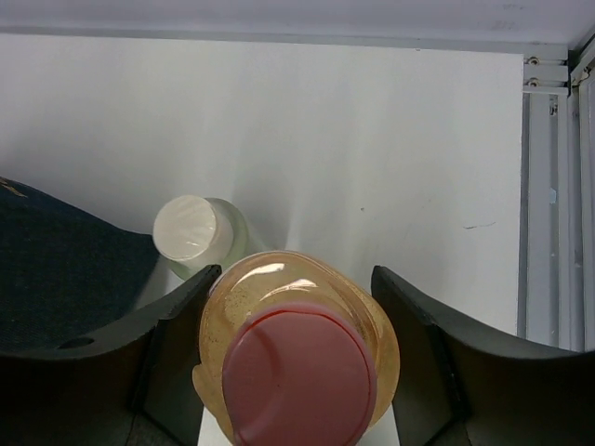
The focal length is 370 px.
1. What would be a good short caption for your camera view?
Gripper around a red-capped container
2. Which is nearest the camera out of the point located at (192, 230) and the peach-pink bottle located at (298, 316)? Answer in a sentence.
In the comparison between the point located at (192, 230) and the peach-pink bottle located at (298, 316), the closer to the camera is the peach-pink bottle.
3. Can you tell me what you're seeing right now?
I see a glossy peach container with a pinkish-red lid between two black gripper fingers, with a white-capped container and a dark object behind it on a white surface edged by metal rails.
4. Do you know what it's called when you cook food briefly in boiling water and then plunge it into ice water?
Blanching
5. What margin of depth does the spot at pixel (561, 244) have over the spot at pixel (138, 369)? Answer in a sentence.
In this image, the spot at pixel (561, 244) is behind the spot at pixel (138, 369) by roughly 29.7 cm.
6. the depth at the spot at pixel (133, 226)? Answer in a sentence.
The photo places the spot at pixel (133, 226) at a depth of 42.4 cm.
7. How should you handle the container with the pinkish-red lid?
Grip its sides firmly but gently and keep it upright.
